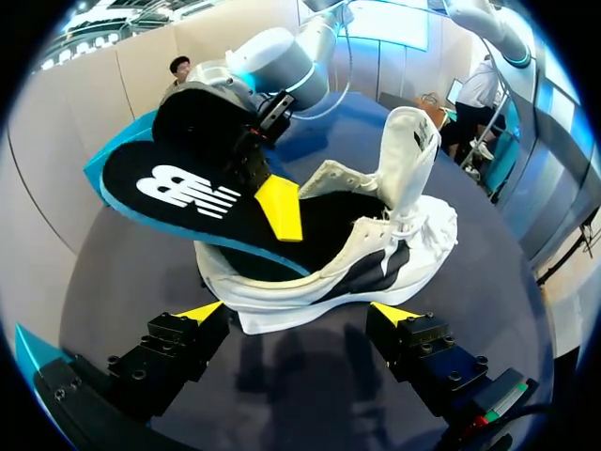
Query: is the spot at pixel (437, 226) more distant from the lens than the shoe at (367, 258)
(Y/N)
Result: Y.
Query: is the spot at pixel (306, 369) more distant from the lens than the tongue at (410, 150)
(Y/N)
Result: Y.
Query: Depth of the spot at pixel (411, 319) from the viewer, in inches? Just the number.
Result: 2.8
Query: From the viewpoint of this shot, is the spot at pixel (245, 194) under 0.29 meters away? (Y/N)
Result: Y.
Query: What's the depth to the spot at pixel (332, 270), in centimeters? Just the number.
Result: 12.2
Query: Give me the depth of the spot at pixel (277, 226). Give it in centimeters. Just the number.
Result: 11.3
